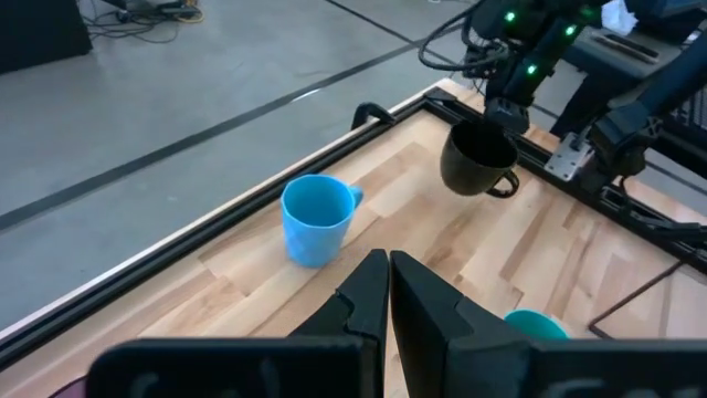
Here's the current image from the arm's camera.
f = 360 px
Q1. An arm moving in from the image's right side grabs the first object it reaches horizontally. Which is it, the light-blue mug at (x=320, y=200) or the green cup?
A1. the green cup

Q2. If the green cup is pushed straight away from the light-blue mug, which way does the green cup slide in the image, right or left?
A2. right

